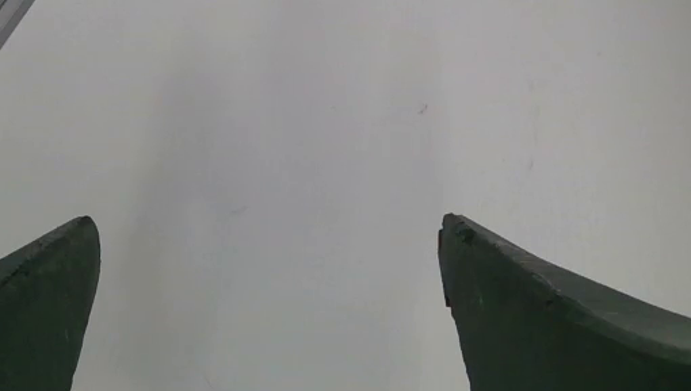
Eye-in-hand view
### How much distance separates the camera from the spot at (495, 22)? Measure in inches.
About 14.6 inches

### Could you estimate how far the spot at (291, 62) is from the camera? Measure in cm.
About 33.0 centimeters

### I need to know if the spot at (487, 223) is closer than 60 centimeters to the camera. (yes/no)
Yes

